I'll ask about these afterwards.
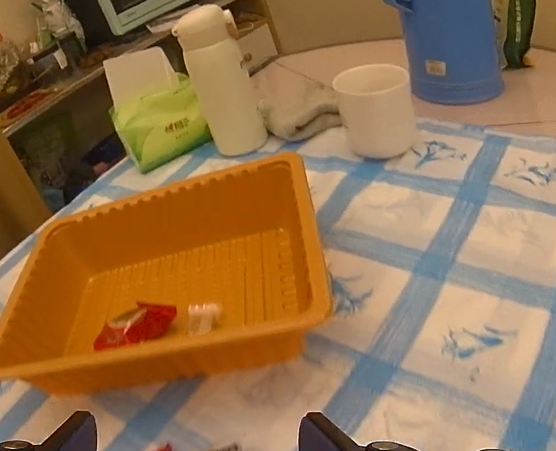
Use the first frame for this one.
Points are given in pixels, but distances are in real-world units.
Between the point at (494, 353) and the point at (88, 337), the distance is 345 mm.
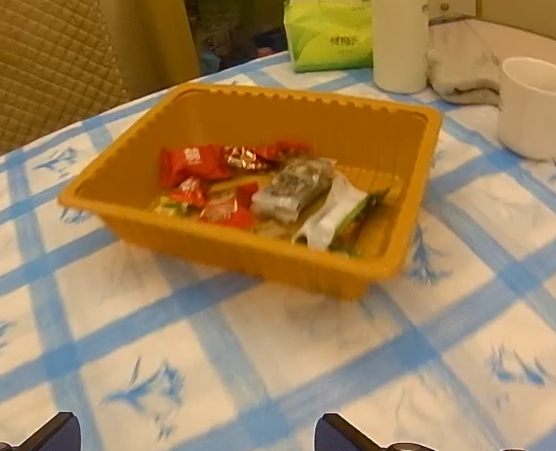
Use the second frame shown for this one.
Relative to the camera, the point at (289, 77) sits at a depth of 660 mm.
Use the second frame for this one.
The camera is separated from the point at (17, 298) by 397 mm.
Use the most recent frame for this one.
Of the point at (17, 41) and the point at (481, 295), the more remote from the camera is the point at (17, 41).
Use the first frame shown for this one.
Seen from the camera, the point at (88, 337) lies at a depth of 432 mm.
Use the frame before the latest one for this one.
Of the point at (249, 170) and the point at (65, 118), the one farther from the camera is the point at (65, 118).
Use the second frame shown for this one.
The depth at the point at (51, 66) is 1100 mm.
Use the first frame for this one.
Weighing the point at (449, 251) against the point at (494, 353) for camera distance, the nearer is the point at (494, 353).
